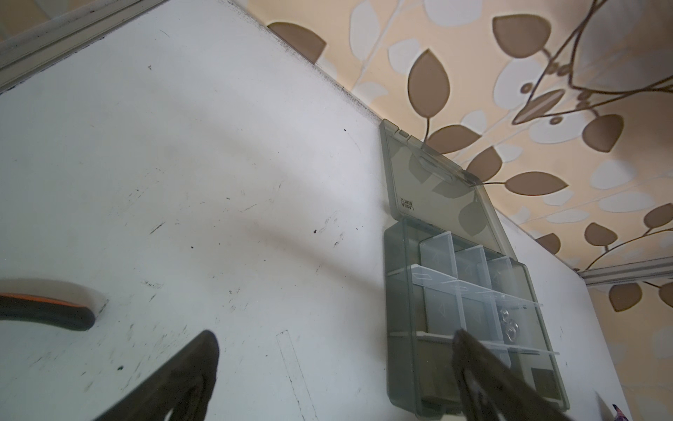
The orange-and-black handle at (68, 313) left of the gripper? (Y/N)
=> Y
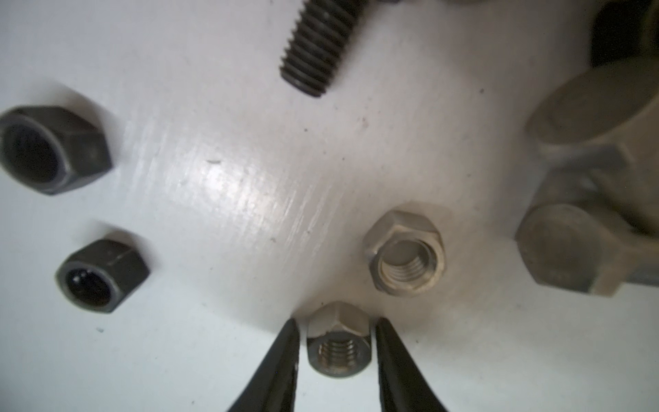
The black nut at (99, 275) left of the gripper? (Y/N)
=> Y
